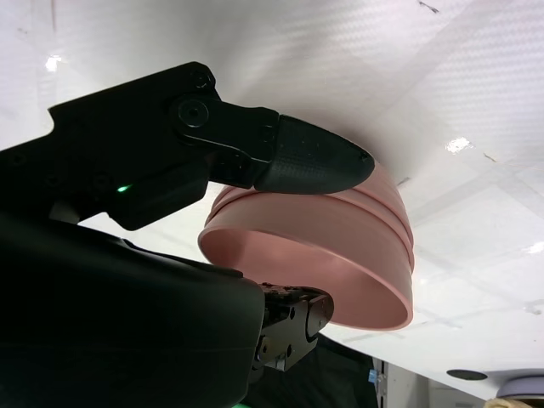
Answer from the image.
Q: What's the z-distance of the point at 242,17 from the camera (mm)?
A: Approx. 168 millimeters.
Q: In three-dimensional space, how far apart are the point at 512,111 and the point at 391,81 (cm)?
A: Approx. 6.7 centimeters.
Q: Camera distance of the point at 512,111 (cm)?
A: Approx. 17.9 centimeters.
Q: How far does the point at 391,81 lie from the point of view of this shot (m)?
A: Approx. 0.180 meters.
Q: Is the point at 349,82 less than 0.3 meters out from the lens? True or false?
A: True.
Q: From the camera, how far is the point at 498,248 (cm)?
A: Approx. 26.7 centimeters.
